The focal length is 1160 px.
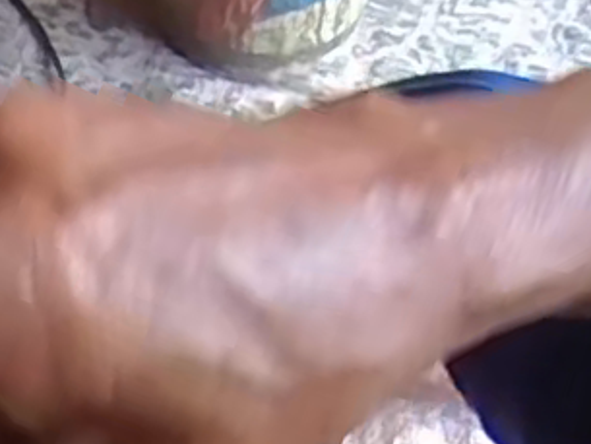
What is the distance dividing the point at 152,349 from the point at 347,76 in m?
0.83

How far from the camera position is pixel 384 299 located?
20.2cm

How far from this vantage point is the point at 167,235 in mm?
178

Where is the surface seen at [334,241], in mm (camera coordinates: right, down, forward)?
(6, 3, 202)

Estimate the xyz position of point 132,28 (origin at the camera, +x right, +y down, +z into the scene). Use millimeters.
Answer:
(-139, -166, 983)

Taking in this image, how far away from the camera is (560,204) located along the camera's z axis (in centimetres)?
23.1

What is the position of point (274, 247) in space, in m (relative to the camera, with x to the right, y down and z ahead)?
(-0.004, 0.004, 0.192)

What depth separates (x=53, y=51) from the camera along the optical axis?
962mm

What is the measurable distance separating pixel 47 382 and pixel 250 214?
46 millimetres

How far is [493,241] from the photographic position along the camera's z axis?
0.22m

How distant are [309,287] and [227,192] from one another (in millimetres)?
20

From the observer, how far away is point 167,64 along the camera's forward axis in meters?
0.97

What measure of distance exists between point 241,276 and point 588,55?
0.90 meters

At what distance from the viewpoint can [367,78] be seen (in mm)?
1006

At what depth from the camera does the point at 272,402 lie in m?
0.19

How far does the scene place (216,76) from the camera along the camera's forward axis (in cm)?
95.4
